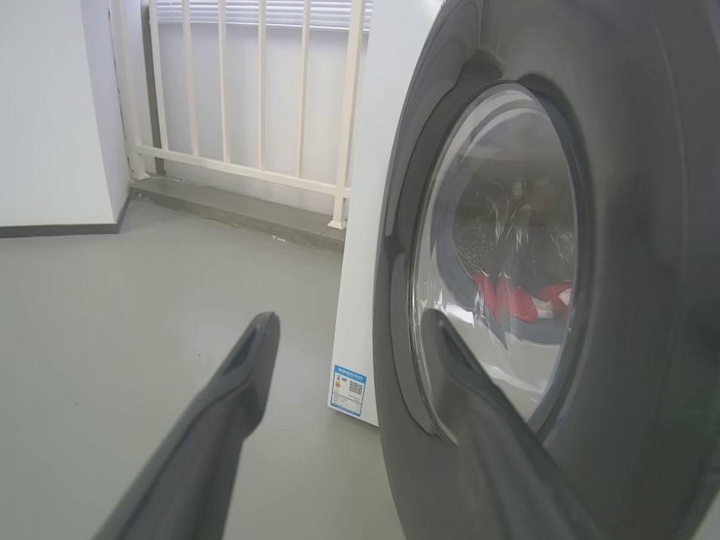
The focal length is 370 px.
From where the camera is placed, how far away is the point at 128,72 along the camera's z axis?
144.2 cm

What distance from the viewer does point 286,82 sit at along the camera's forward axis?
1.292 metres

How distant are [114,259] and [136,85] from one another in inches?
31.75

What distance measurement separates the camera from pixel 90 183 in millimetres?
1354

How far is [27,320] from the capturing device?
0.903 meters

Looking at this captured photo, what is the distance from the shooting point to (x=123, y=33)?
1.370 metres

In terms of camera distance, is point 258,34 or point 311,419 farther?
point 258,34

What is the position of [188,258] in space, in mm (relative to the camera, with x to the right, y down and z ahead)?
(-626, -41, 1302)

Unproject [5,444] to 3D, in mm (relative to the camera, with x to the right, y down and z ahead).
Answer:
(-629, 311, 601)

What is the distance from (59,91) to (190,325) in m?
1.021

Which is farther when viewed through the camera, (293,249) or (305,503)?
(293,249)

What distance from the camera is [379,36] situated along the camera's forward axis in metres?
0.449

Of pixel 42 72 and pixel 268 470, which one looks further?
pixel 42 72

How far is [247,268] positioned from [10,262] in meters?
0.804

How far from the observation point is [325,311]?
3.526ft

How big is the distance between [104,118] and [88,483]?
1346mm

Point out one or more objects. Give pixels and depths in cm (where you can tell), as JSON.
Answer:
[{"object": "small blue label", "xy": [350, 390], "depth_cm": 71.2}, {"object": "door", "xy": [658, 300]}, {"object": "white railing", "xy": [259, 98], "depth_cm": 132.8}]

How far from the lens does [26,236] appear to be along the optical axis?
134.0 centimetres
